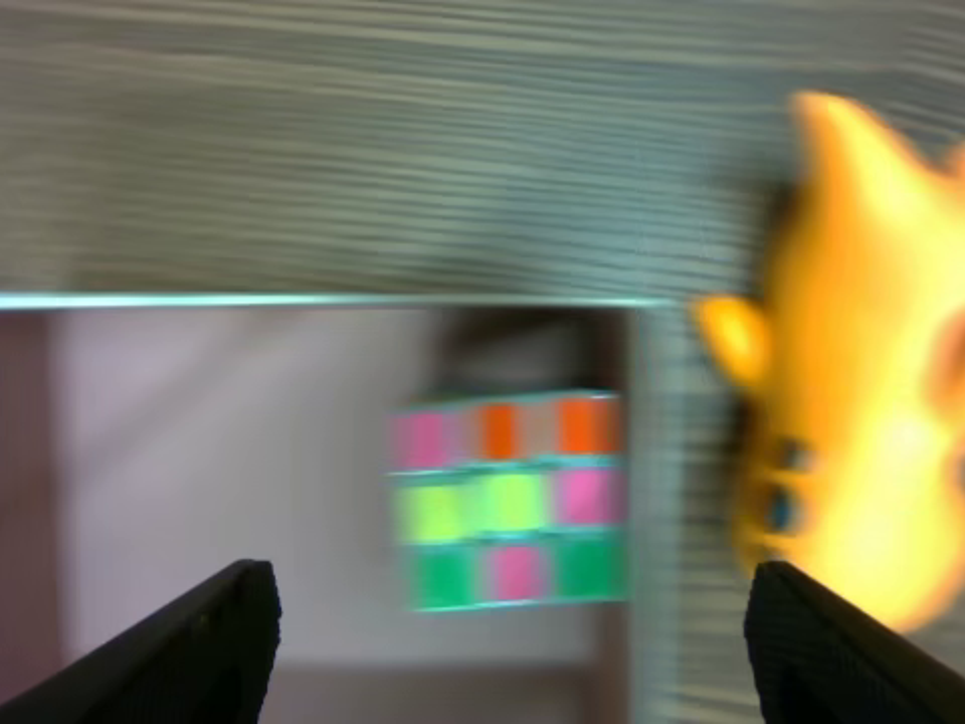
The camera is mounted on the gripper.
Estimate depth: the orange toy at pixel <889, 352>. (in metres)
About 0.163m.

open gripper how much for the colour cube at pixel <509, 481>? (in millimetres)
59mm wide.

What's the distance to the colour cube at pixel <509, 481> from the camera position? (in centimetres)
Somewhere near 17.0cm.

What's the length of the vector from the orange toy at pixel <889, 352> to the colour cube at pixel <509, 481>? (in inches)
approx 4.0in

